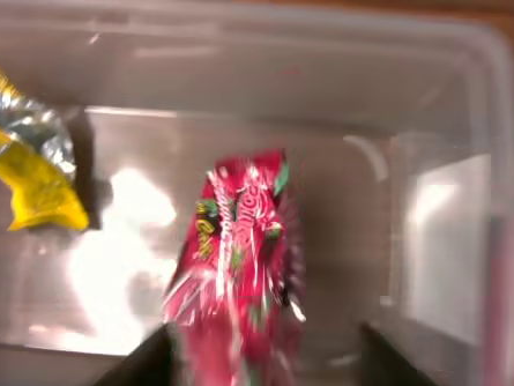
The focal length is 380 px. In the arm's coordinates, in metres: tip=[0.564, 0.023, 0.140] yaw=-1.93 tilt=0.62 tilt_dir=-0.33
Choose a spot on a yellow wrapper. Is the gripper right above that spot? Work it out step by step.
Yellow wrapper: at (21, 156)
Spot straight below the gripper: (272, 298)
Offset right in the image: about -0.147 m
Offset up in the image: about 0.081 m
Image right, in the arm's axes = (cos(yaw), sin(yaw)) = (cos(-1.93), sin(-1.93)) = (-0.352, -0.936)
Image up, in the arm's axes = (-sin(yaw), cos(yaw)) = (0.936, -0.352)
Move = offset right * image right + offset up * image up = -0.147 * (-0.352, -0.936) + 0.081 * (0.936, -0.352) = (0.128, 0.109) m
Goal = tip + move = (0.564, 0.023) + (0.128, 0.109) = (0.692, 0.132) m
Distance to move = sqrt(0.128^2 + 0.109^2) = 0.168 m
Lined up (within 0.02 m)? 0.168 >= 0.02, so no
